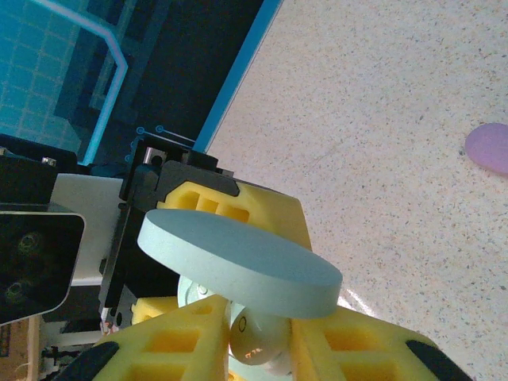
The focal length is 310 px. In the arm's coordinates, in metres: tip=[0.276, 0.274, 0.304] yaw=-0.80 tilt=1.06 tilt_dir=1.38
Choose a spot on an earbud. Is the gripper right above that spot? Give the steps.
Earbud: at (259, 336)
Where the gripper would land: (259, 309)
Gap right in the image ≈ 0.008 m
Gap up in the image ≈ -0.006 m
Image right, in the arm's axes = (cos(yaw), sin(yaw)) = (cos(-0.80), sin(-0.80)) = (0.697, -0.717)
Image up, in the arm's axes = (-sin(yaw), cos(yaw)) = (0.717, 0.697)
Move = gap right · image right + gap up · image up = 0.008 · (0.697, -0.717) + (-0.006) · (0.717, 0.697) = (0.001, -0.010) m
Goal = tip + move = (0.276, 0.274) + (0.001, -0.010) = (0.277, 0.264) m
Distance to move = √(0.001² + (-0.010)²) = 0.010 m
Lined up (within 0.02 m)? 0.010 < 0.02, so yes
